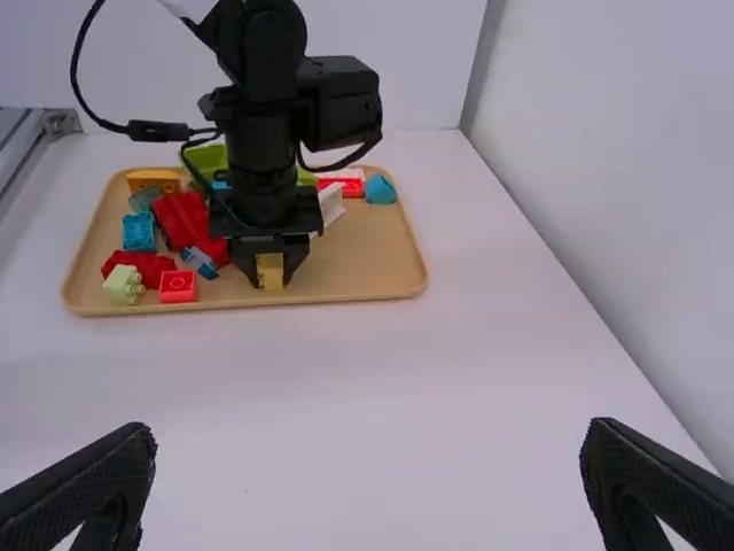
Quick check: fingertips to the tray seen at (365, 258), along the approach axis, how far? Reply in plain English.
The tray lies ahead of the gripper tips, along the gripper axis, by 421 mm.

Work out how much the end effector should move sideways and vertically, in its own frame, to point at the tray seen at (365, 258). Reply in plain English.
To line the gripper up with the tray seen at (365, 258) in its own frame, it should move 6 mm left and 137 mm down.

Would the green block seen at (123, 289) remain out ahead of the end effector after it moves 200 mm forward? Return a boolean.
true

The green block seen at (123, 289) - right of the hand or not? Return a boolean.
false

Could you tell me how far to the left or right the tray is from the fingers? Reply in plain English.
The lateral offset of the tray from the gripper fingertips is 6 mm left.

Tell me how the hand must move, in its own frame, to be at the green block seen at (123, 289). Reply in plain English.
Measured from the fingertips in the end effector's frame, the green block seen at (123, 289) lies 236 mm left, 122 mm down and 309 mm forward.

